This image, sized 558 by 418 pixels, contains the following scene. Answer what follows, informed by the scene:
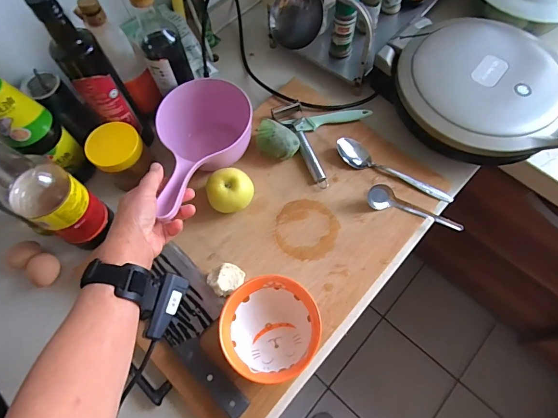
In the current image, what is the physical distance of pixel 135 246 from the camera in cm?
38.1

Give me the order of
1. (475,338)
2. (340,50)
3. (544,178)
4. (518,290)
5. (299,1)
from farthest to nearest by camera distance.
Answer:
(475,338) > (518,290) > (340,50) > (544,178) > (299,1)

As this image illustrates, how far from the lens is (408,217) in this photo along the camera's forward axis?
21.95 inches

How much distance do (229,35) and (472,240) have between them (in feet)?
2.527

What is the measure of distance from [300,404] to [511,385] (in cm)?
63.9

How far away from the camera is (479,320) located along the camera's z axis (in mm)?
1124

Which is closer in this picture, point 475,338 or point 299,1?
point 299,1

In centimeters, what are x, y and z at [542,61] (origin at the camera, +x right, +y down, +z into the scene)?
(43.9, -24.6, 58.8)

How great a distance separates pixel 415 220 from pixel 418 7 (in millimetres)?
482

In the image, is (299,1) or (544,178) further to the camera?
(544,178)

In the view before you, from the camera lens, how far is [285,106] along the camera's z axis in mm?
643

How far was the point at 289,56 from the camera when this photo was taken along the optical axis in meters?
0.734

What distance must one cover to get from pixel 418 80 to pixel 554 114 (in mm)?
217

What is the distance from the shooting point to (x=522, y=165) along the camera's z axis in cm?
61.3

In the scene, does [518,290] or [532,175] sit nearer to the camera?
[532,175]

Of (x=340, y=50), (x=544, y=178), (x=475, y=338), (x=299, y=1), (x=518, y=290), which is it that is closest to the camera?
(x=299, y=1)

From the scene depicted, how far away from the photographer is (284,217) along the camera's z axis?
0.569 meters

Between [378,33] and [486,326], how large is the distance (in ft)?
3.042

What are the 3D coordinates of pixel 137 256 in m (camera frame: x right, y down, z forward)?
(-0.146, 0.049, 0.381)

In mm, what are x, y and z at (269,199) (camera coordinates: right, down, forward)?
(-15, -16, 581)

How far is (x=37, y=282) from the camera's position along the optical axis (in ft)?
1.770

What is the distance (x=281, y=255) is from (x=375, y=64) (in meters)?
0.385

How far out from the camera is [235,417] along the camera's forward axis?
44.7 centimetres
